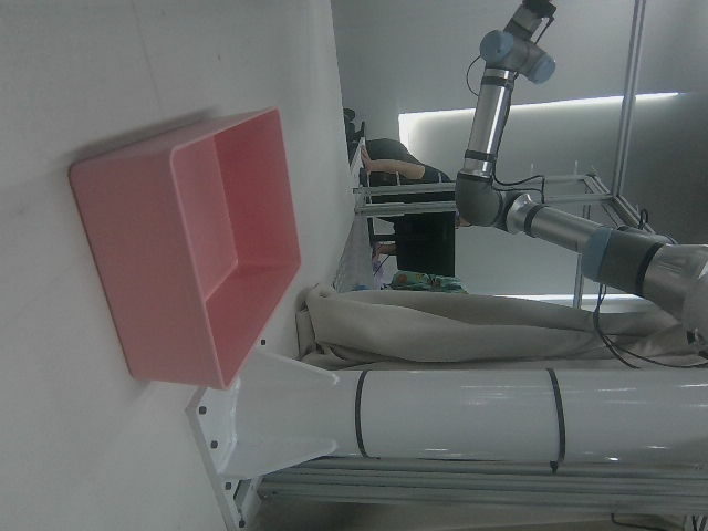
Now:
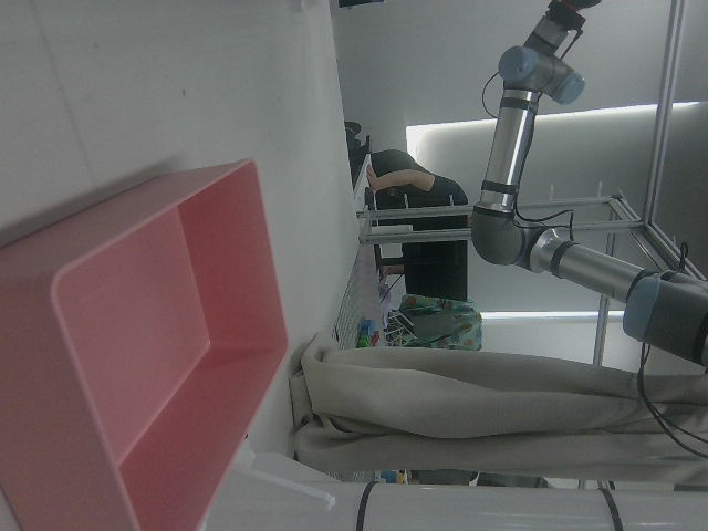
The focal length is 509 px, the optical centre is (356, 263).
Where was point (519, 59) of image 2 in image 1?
[497, 41]
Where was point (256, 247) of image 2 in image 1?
[277, 179]
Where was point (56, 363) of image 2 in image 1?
[168, 210]
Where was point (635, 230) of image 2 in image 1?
[605, 202]
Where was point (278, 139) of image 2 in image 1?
[287, 107]
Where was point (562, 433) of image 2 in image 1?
[528, 359]
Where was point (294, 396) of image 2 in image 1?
[300, 329]
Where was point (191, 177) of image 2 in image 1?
[232, 117]
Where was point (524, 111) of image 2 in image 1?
[502, 88]
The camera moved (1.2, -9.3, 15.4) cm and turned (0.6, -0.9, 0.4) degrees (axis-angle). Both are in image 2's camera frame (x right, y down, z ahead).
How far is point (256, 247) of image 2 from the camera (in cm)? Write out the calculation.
Match in image 1: (277, 179)
Lens distortion: small
Corrected for the turn = (277, 179) rotated by (-0.6, 0.9, -0.4) degrees = (285, 185)
Disparity in y = 185 - 247 = -62 px
Pixels from centre = 185 - 263 = -78 px
Depth = (focal length * move down - pixels from centre * move ahead) / disparity = (509 * (-9.3) - (-78) * 15.4) / (-62) = (-4733.7 - (-1201.2)) / (-62) = -3532.5 / (-62) = 57.0 cm
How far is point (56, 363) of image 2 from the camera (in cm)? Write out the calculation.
Match in image 1: (168, 210)
Lens distortion: small
Corrected for the turn = (168, 210) rotated by (-0.6, 0.9, -0.4) degrees = (177, 217)
Disparity in y = 217 - 363 = -146 px
Pixels from centre = 217 - 263 = -46 px
Depth = (focal length * move down - pixels from centre * move ahead) / disparity = (509 * (-9.3) - (-46) * 15.4) / (-146) = (-4733.7 - (-708.4)) / (-146) = -4025.3 / (-146) = 27.6 cm
